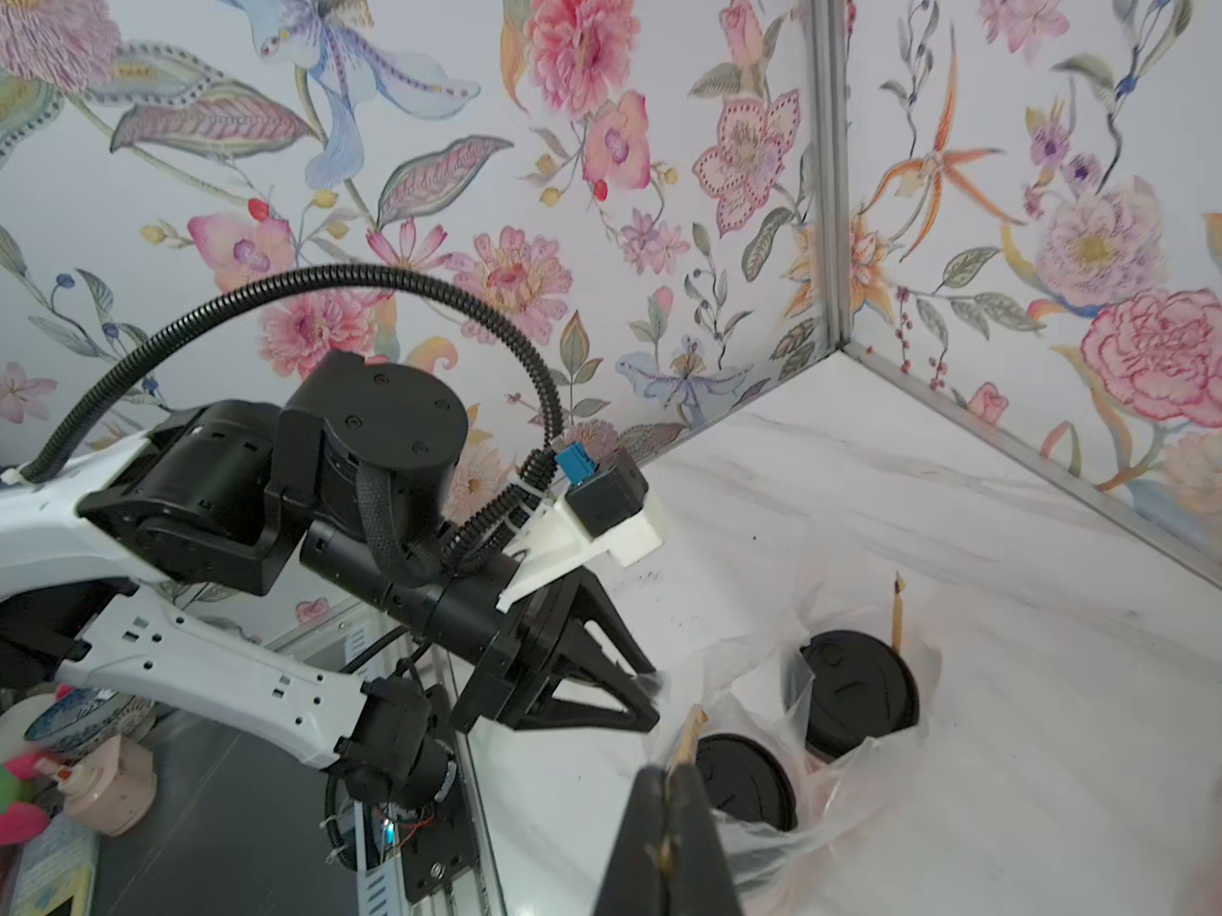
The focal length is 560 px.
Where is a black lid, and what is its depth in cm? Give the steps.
Pixel: (863, 692)
Edges: (812, 696), (916, 690)
Size in the image = sqrt((916 - 812)^2 + (696 - 690)^2) = 104 px
True size ≈ 6.6 cm
Depth = focal length * true size / size in the image = 560 * 6.6 / 104 = 35.5 cm
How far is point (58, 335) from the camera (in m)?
0.529
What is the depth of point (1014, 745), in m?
0.488
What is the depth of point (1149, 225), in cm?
49.9
